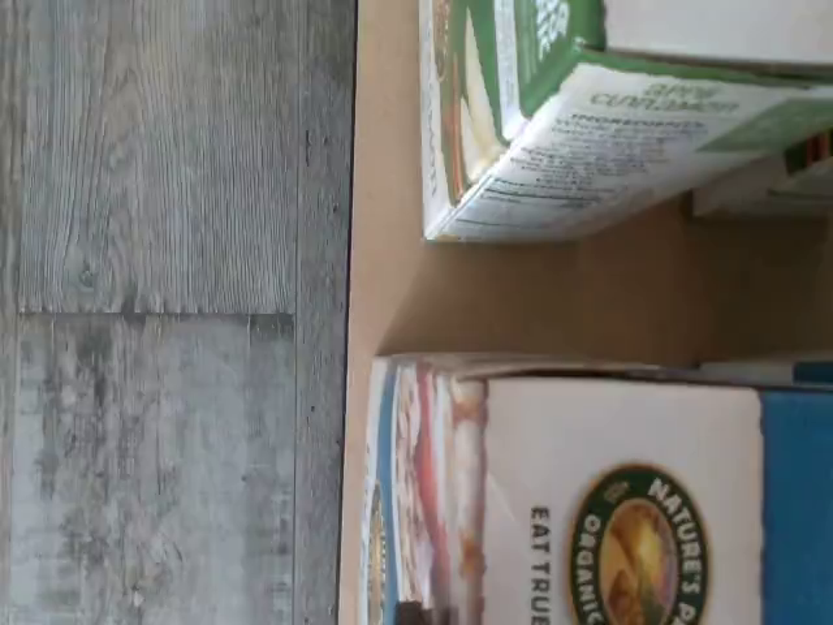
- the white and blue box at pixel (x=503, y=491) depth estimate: 4.4 inches
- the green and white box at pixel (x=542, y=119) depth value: 5.8 inches
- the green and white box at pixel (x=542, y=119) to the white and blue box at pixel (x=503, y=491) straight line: 2.8 inches
